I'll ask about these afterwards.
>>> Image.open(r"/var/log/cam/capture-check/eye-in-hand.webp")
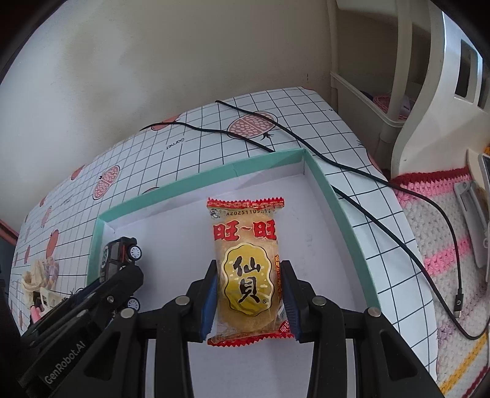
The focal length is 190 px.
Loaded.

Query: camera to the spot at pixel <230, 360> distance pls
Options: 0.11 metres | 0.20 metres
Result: 0.11 metres
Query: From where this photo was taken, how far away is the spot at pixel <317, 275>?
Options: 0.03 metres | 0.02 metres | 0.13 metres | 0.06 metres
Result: 0.13 metres
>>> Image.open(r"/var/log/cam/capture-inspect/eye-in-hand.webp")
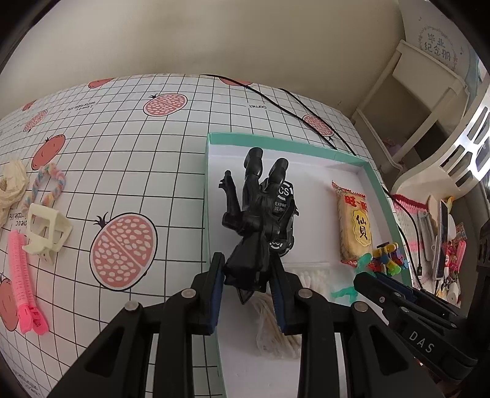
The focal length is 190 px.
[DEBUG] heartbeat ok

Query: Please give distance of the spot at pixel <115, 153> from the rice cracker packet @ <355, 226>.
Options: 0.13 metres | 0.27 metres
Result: 0.27 metres
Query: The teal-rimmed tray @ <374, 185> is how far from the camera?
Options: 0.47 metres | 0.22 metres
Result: 0.22 metres
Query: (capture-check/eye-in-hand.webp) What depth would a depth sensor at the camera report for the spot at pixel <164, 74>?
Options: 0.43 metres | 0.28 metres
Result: 0.28 metres
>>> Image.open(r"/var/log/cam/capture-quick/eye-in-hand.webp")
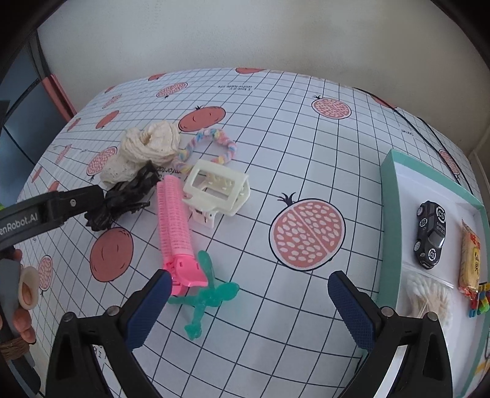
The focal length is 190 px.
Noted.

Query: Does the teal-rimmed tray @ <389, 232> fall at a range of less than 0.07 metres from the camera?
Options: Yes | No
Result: No
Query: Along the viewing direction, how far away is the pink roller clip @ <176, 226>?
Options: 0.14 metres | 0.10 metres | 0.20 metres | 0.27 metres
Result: 0.14 metres
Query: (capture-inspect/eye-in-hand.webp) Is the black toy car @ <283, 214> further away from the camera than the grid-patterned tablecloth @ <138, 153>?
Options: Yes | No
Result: No
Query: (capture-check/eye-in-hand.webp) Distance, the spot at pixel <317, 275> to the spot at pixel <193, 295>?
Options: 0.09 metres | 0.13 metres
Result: 0.09 metres
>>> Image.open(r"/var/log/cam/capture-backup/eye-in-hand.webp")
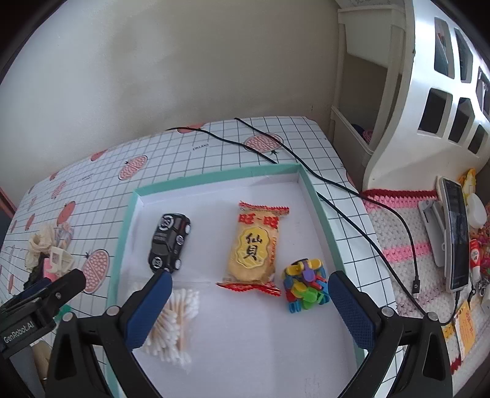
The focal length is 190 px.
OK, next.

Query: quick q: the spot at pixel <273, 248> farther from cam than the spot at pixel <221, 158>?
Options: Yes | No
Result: No
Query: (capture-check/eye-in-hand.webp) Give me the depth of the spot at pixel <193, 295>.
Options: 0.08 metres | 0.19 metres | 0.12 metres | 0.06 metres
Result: 0.08 metres
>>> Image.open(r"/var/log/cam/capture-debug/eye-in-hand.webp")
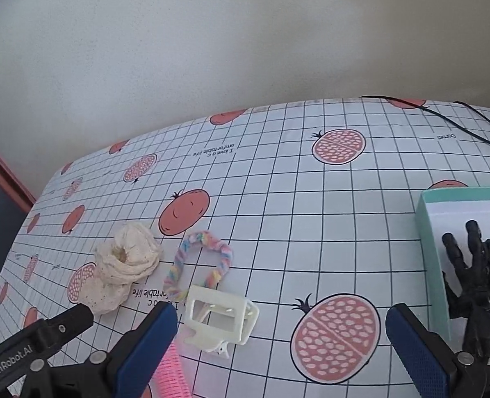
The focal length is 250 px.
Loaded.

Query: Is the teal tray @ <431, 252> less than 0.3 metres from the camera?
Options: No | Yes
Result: Yes
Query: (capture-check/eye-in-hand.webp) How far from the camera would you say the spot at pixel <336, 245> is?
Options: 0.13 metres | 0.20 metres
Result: 0.13 metres
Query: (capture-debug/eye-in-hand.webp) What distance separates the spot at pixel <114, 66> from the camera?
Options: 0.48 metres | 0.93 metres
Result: 0.48 metres
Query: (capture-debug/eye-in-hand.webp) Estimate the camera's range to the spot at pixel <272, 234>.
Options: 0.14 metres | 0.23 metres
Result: 0.23 metres
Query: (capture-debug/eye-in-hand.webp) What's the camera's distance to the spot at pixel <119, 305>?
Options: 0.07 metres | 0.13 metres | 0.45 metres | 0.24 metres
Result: 0.24 metres
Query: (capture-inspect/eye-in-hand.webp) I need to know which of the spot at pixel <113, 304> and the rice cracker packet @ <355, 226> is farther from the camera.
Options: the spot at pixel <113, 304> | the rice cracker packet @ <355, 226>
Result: the rice cracker packet @ <355, 226>
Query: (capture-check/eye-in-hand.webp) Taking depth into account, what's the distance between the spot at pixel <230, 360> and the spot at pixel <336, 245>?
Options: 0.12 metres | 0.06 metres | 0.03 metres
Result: 0.12 metres
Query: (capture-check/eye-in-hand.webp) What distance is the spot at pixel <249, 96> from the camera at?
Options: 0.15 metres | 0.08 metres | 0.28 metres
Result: 0.28 metres
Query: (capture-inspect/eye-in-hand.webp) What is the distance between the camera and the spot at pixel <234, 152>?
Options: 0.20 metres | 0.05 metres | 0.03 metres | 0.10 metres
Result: 0.20 metres
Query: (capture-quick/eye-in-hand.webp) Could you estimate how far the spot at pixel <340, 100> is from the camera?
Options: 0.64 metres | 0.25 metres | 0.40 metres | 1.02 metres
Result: 0.25 metres
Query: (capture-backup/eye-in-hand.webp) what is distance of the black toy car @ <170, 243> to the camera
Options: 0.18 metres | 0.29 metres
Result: 0.18 metres
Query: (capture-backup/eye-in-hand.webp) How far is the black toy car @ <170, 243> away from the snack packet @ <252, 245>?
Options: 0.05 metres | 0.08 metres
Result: 0.08 metres
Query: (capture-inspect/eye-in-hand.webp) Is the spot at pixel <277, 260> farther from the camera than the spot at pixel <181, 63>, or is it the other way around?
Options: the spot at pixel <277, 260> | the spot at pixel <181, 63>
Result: the spot at pixel <181, 63>
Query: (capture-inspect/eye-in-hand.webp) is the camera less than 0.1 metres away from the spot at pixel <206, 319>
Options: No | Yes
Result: Yes
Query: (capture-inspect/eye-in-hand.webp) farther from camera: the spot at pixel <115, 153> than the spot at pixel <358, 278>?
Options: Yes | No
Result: Yes
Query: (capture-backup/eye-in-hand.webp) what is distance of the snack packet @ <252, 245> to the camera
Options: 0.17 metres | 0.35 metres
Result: 0.17 metres
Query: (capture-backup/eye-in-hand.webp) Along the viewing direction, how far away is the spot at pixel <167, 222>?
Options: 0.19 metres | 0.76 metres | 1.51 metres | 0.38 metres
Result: 0.19 metres
